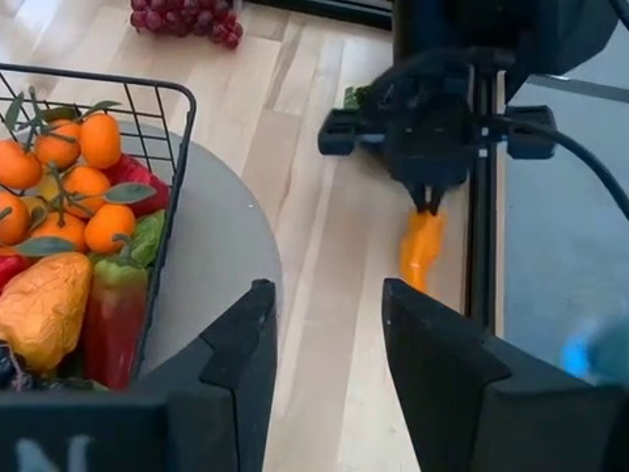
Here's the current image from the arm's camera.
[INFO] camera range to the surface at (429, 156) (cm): 30.6
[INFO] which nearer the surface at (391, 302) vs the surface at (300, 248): surface at (391, 302)
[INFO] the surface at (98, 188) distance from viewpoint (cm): 33.5
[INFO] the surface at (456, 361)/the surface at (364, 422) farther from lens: surface at (364, 422)
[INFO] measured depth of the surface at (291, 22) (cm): 54.0
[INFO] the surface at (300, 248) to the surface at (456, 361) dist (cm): 35.4
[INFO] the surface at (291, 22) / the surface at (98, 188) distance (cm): 34.5
